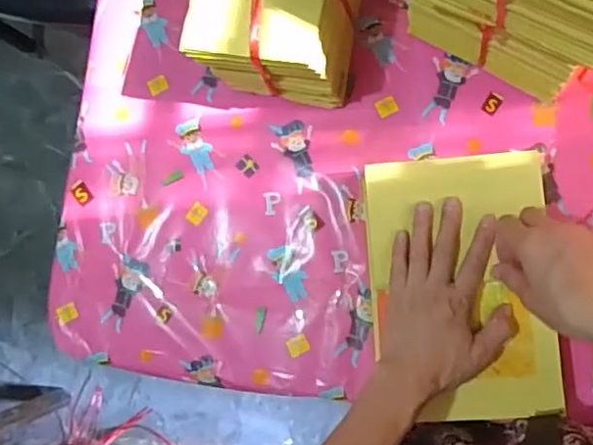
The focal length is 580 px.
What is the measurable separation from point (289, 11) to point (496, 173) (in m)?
0.23

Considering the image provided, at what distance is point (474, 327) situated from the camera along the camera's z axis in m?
0.52

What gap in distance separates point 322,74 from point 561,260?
251mm

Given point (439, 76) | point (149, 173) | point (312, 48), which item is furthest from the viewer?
point (149, 173)

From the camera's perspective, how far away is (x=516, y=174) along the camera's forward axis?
1.670 ft

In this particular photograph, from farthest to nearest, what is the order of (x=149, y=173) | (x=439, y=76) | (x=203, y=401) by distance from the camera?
1. (x=203, y=401)
2. (x=149, y=173)
3. (x=439, y=76)

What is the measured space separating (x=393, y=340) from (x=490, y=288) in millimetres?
106

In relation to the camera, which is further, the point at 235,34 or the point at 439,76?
the point at 439,76

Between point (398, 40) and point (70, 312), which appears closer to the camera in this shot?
point (398, 40)

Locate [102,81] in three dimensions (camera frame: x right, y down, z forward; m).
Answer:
(-0.205, -0.152, 0.648)

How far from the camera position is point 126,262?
64.3cm

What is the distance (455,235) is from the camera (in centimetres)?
52.2

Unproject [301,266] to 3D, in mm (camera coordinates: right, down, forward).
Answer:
(6, 44, 606)

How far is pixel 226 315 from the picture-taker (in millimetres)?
623

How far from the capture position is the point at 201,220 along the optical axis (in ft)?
2.06

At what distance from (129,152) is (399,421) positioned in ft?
1.29

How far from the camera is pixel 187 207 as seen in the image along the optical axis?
24.87 inches

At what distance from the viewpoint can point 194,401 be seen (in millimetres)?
1413

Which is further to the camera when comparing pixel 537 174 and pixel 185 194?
pixel 185 194

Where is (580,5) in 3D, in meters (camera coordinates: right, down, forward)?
(0.173, -0.133, 0.330)

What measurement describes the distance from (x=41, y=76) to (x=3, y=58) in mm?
114

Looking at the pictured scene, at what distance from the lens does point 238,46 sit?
495 mm

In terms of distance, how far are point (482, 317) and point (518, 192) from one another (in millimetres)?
118
